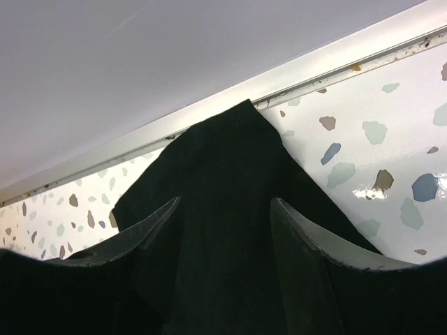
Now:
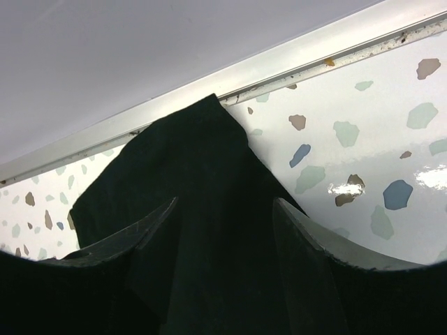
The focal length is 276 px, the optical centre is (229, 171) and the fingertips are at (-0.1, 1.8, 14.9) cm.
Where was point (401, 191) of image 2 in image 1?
[429, 184]
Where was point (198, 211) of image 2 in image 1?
[234, 207]
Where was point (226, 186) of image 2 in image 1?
[261, 183]
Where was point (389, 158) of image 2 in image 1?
[416, 153]
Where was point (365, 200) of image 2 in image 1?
[395, 193]
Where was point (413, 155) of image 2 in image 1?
[439, 151]
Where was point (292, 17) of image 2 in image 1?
[321, 27]
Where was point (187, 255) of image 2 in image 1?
[224, 248]
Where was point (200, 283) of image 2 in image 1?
[237, 274]
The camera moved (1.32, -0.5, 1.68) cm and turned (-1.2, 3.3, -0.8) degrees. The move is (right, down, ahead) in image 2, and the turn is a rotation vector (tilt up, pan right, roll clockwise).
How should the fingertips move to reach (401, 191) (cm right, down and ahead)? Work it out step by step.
In image 1: (429, 184)
Lens distortion: small
Without the rotation = (429, 184) rotated by (1.2, -3.3, 0.8) degrees = (405, 180)
Disparity in y = 180 - 191 = -11 px
Pixels from centre = 180 - 171 = 9 px
Depth = (focal length · move down - pixels from centre · move ahead) / disparity = (276 · (-0.5) - 9 · 1.68) / (-11) = (-138 - 15.12) / (-11) = -153.12 / (-11) = 13.9 cm
Right of the camera = (x - centre x) · depth / focal length = (401 - 229) · 13.9 / 276 = 8.7 cm
Down from the camera = (y - centre y) · depth / focal length = (191 - 171) · 13.9 / 276 = 1.0 cm
From the fingertips = (right, down, depth) - fingertips = (8.7, 1.0, 13.9) - (-0.1, 1.8, 14.9) = (8.8, -0.8, -1.0) cm
Between the fingers? no
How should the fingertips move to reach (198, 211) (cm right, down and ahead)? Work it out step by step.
In image 1: (234, 207)
Lens distortion: small
Without the rotation = (234, 207) rotated by (1.2, -3.3, 0.8) degrees = (218, 201)
Disparity in x = 218 - 198 = 20 px
Pixels from centre = 218 - 229 = -11 px
Depth = (focal length · move right - pixels from centre · move ahead) / disparity = (276 · 1.32 - (-11) · 1.68) / 20 = (364.32 - (-18.48)) / 20 = 382.8 / 20 = 19.1 cm
Right of the camera = (x - centre x) · depth / focal length = (198 - 229) · 19.1 / 276 = -2.1 cm
Down from the camera = (y - centre y) · depth / focal length = (211 - 171) · 19.1 / 276 = 2.8 cm
From the fingertips = (right, down, depth) - fingertips = (-2.1, 2.8, 19.1) - (-0.1, 1.8, 14.9) = (-2.0, 1.0, 4.2) cm
Between the fingers? no
